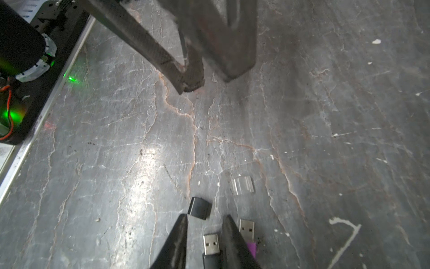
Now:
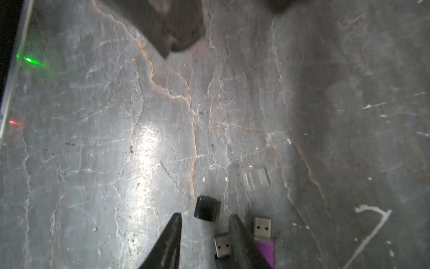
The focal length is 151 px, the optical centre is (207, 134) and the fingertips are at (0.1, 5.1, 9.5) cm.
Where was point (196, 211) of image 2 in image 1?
[189, 210]
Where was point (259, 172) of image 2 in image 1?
[246, 180]
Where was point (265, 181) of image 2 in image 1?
[251, 188]
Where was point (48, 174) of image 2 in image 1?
[67, 167]
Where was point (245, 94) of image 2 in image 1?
[237, 116]
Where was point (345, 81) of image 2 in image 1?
[316, 114]
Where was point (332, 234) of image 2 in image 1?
[310, 242]
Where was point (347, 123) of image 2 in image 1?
[319, 146]
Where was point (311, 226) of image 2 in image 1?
[290, 233]
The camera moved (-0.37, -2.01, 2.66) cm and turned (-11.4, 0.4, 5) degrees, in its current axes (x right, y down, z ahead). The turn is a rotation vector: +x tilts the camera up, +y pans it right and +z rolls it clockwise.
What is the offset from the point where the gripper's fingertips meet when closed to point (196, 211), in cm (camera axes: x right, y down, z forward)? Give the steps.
Match in image 1: (189, 210)
Lens distortion: small
Corrected for the turn = (189, 210) rotated by (11.4, -0.4, -5) degrees = (194, 177)
Disparity in y = 177 - 211 = -34 px
Pixels from centre = 177 - 134 = 43 px
Depth = (focal length × move down - pixels from centre × move ahead) / disparity = (151 × (-2.01) - 43 × 2.66) / (-34) = (-303.51 - 114.38) / (-34) = -417.89 / (-34) = 12.3 cm
Right of the camera ≈ -0.9 cm
Down from the camera ≈ 5.8 cm
Offset = (right, down, depth) - fingertips = (-0.9, 5.8, 12.3) - (0.1, 5.1, 9.5) = (-1.0, 0.7, 2.8) cm
Is that point where the fingertips would close? no
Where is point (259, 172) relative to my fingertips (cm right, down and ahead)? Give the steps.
Match in image 1: (246, 180)
Lens distortion: small
Corrected for the turn = (246, 180) rotated by (11.4, -0.4, -5) degrees = (246, 145)
Disparity in y = 145 - 172 = -27 px
Pixels from centre = 145 - 134 = 11 px
Depth = (focal length × move down - pixels from centre × move ahead) / disparity = (151 × (-2.01) - 11 × 2.66) / (-27) = (-303.51 - 29.26) / (-27) = -332.77 / (-27) = 12.3 cm
Right of the camera ≈ 4.3 cm
Down from the camera ≈ 2.9 cm
Offset = (right, down, depth) - fingertips = (4.3, 2.9, 12.3) - (0.1, 5.1, 9.5) = (4.2, -2.2, 2.8) cm
Is that point where the fingertips would close? no
